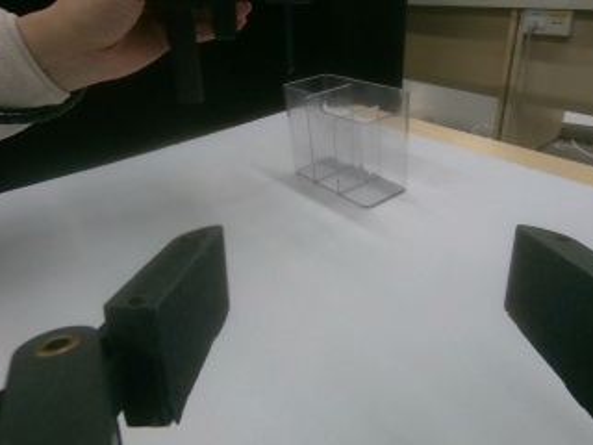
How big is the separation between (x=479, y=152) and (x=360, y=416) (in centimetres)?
40.9

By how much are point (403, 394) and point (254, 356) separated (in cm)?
9.4

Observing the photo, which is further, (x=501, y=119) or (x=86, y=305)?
(x=501, y=119)

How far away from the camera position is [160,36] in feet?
1.17

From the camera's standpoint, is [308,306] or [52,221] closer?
[308,306]

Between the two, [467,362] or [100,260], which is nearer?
[467,362]

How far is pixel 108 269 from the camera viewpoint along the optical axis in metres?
0.35

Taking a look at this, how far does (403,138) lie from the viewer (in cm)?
37.4

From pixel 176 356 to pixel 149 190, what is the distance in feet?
1.42

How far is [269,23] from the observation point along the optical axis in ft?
3.51

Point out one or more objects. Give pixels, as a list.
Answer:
- clear box [347,139]

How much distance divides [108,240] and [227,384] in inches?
8.60

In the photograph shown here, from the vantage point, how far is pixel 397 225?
14.28 inches

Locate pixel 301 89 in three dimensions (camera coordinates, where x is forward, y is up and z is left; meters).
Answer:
(0.407, 0.134, -0.006)

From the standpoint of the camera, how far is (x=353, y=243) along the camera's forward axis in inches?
13.59

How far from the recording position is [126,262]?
0.36m

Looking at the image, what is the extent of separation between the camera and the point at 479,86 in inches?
69.91

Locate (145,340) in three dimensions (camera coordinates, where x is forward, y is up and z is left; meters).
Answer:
(0.067, -0.019, 0.024)
